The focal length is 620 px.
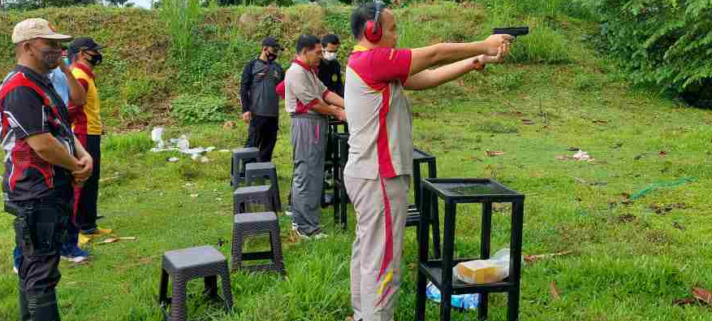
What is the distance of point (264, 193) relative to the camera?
5.49 m

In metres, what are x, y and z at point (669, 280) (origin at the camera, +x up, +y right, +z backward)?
(-0.79, 2.06, -4.14)

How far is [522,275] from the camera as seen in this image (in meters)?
4.40

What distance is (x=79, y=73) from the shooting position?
532cm

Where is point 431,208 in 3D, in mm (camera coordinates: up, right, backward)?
(-290, 458, -3791)

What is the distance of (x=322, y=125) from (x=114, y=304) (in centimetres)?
240

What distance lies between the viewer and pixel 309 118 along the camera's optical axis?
18.7 feet

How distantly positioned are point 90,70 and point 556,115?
28.6 ft

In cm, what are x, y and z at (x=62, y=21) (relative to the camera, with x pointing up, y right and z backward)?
(314, -664, -1391)

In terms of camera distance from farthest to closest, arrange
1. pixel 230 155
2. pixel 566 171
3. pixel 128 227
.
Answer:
1. pixel 230 155
2. pixel 566 171
3. pixel 128 227

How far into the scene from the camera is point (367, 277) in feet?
10.4

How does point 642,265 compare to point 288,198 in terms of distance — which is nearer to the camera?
point 642,265

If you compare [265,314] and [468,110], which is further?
[468,110]

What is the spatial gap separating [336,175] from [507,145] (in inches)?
164

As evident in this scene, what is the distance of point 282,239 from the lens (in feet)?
18.5

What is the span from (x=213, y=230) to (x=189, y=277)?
244cm

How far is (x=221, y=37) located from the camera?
14277 mm

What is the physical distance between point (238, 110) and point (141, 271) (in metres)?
7.58

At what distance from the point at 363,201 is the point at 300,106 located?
2615 millimetres

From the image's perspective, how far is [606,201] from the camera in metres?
6.37

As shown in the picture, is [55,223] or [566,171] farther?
[566,171]

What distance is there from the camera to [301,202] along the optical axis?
5.60 meters

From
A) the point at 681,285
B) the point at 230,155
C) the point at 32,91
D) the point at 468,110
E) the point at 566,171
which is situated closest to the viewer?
the point at 32,91
